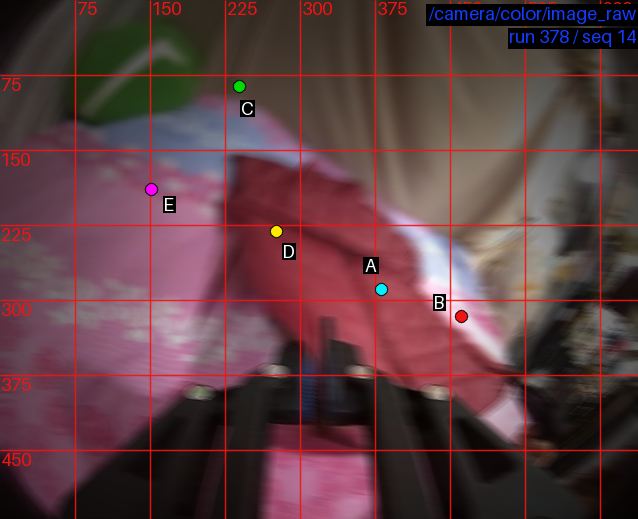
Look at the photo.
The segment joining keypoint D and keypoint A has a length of 14 cm.
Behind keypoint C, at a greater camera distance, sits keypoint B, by 23 cm.
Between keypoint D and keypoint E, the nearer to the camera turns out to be keypoint D.
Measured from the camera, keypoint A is 29 cm away.
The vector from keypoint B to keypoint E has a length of 94 cm.
